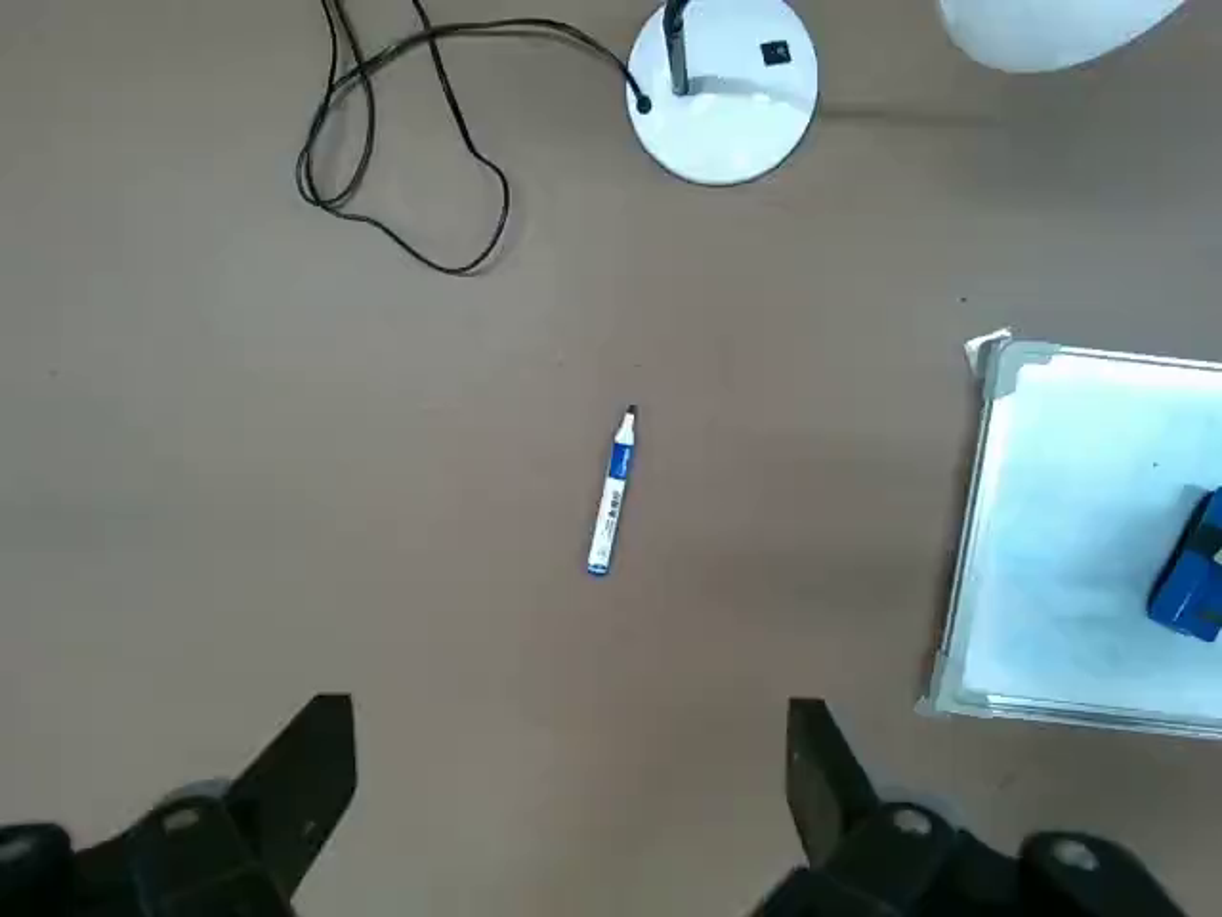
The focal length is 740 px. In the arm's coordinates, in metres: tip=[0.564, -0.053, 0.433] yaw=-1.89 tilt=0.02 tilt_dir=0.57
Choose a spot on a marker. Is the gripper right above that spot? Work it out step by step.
Marker: at (621, 447)
Spot straight below the gripper: (622, 473)
Error right in the picture ≈ 0.000 m
Error up in the picture ≈ 0.020 m
Picture right, in the arm's axes = (cos(yaw), sin(yaw)) = (cos(-1.89), sin(-1.89)) = (-0.314, -0.949)
Picture up, in the arm's axes = (-sin(yaw), cos(yaw)) = (0.949, -0.314)
Move = error right × picture right + error up × picture up = 0.000 × (-0.314, -0.949) + 0.020 × (0.949, -0.314) = (0.019, -0.006) m
Target = tip + move = (0.564, -0.053) + (0.019, -0.006) = (0.583, -0.059) m
Distance to move = √(0.019² + (-0.006)²) = 0.01992 m
Lined up (within 0.02 m)? 0.01992 < 0.02, so yes
